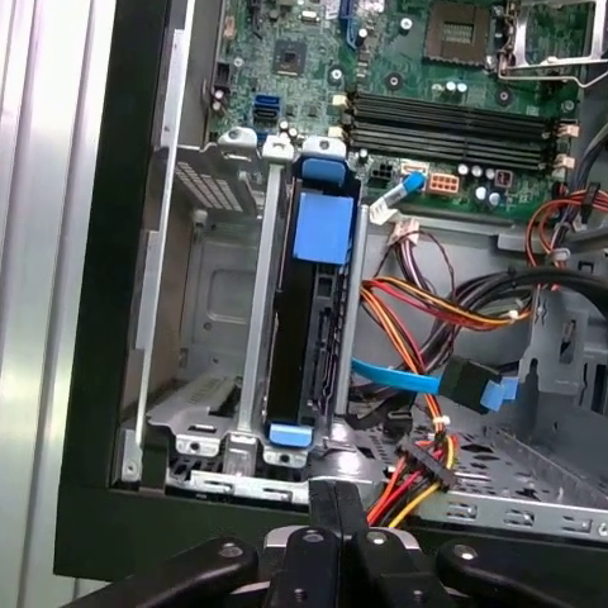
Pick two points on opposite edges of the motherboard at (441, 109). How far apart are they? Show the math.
Real size ≈ 24.4 cm
Edges: (210, 109), (576, 109)
Apparent size = 576 − 210 = 366 px
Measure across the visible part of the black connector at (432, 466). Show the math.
Real size ≈ 2.4 cm
Edges: (401, 440), (454, 485)
Apparent size = √((454 − 401)² + (485 − 440)²) = 70 px
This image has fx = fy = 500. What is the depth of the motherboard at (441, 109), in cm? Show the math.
Distance = focal length × real size ÷ apparent size = 500 × 24.4 ÷ 366 = 33.3 cm
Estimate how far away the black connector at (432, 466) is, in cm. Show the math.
Distance = focal length × real size ÷ apparent size = 500 × 2.4 ÷ 70 = 17.1 cm
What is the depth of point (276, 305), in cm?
20.2
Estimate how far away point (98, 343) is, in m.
0.182
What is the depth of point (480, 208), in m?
0.337
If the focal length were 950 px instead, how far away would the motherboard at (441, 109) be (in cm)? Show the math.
Distance = focal length × real size ÷ apparent size = 950 × 24.4 ÷ 366 = 63.3 cm
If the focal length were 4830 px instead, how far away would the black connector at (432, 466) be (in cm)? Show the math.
Distance = focal length × real size ÷ apparent size = 4830 × 2.4 ÷ 70 = 165.6 cm
